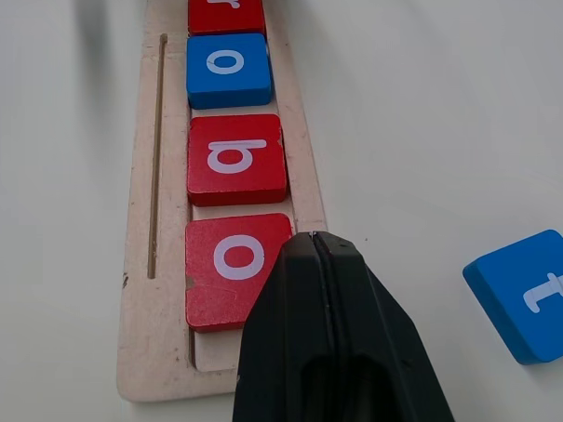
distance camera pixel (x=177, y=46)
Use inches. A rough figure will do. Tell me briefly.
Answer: Along the camera's viewing axis, pixel (x=177, y=46) is 6 inches out.
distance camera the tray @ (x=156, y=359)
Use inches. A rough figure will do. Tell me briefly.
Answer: Along the camera's viewing axis, the tray @ (x=156, y=359) is 4 inches out.
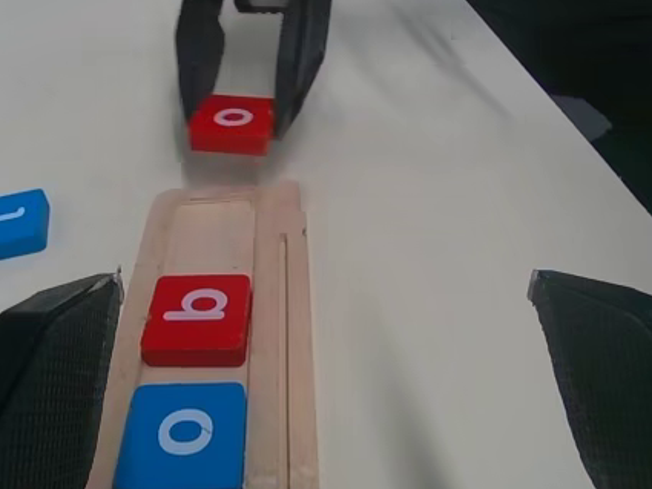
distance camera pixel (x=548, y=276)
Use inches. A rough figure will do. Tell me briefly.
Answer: Along the camera's viewing axis, pixel (x=548, y=276) is 4 inches out.
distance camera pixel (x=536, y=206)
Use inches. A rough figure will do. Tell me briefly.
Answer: Along the camera's viewing axis, pixel (x=536, y=206) is 9 inches out.
